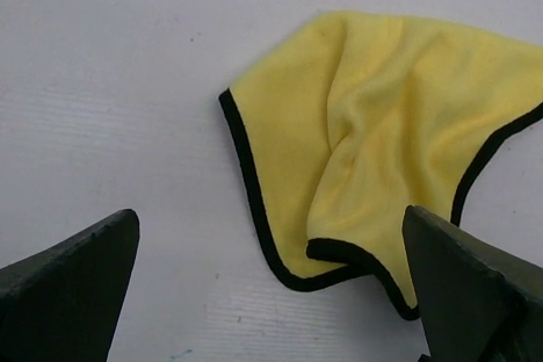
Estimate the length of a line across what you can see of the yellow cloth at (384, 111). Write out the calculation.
Real size ≈ 21.3 cm
Opposite edges: (273, 270), (448, 22)
Apparent size = √((448 − 273)² + (270 − 22)²) = 304 px
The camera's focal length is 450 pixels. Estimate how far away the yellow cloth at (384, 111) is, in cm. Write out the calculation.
Depth = focal length × real size / apparent size = 450 × 21.3 / 304 = 31.5 cm
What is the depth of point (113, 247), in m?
0.13
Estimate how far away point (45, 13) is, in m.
0.29
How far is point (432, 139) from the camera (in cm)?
32.3
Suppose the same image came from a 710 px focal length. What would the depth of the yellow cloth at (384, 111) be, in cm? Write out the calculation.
Depth = focal length × real size / apparent size = 710 × 21.3 / 304 = 49.7 cm
